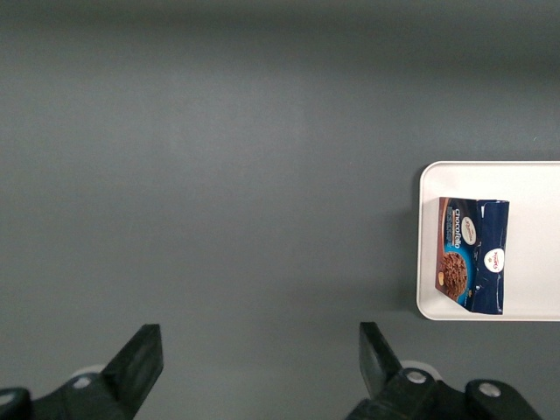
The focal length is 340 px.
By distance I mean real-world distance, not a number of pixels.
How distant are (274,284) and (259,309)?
0.144 ft

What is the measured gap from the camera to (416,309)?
489 mm

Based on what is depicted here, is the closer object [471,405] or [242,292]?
[471,405]

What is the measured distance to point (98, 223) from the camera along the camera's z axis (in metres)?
0.48

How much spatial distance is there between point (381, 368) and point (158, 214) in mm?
420

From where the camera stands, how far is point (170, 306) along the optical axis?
0.50 metres

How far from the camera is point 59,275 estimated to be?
1.627 feet

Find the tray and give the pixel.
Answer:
(534, 193)

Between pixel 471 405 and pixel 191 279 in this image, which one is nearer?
pixel 471 405

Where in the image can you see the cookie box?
(474,254)

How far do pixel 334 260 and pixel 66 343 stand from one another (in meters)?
0.42

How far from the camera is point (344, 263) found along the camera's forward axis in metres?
0.48

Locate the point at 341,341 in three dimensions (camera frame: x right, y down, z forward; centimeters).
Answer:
(8.8, 18.8, 50.1)

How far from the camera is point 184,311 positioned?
50.0 cm

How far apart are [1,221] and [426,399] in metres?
0.60

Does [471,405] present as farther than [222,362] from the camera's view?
No

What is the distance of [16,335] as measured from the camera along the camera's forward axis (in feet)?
1.68

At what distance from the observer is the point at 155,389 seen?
518 mm

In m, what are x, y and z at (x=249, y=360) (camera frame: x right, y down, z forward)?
(-0.049, 0.219, 0.510)
